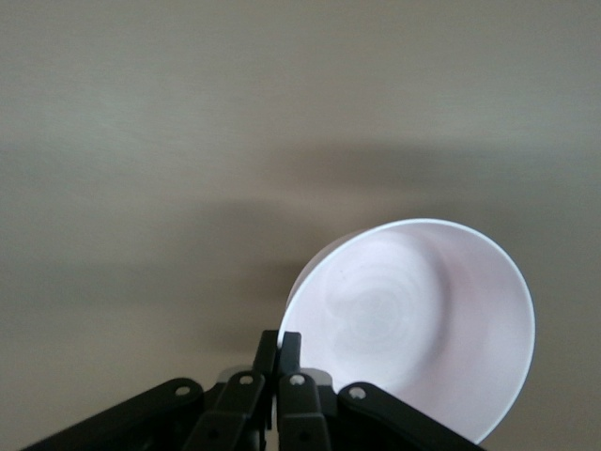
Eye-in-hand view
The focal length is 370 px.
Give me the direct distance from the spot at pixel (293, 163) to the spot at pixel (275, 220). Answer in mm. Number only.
41
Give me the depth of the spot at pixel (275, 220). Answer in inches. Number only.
10.0
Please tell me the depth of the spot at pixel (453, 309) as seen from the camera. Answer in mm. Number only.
188
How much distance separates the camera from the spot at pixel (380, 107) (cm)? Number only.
24.4
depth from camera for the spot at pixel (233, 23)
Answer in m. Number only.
0.227
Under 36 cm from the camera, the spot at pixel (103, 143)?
Yes
